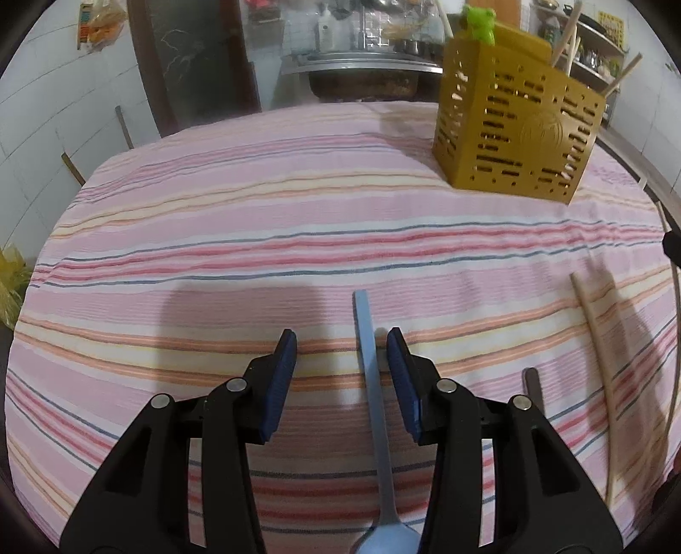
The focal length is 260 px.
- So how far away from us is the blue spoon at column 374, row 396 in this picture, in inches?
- I'd estimate 4.3 inches.
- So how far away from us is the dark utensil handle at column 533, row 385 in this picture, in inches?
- I'd estimate 4.0 inches.
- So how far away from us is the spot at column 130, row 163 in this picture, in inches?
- I'd estimate 10.6 inches.
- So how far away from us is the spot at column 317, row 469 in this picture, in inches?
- I'd estimate 3.5 inches.
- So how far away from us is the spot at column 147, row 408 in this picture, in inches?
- I'd estimate 2.3 inches.
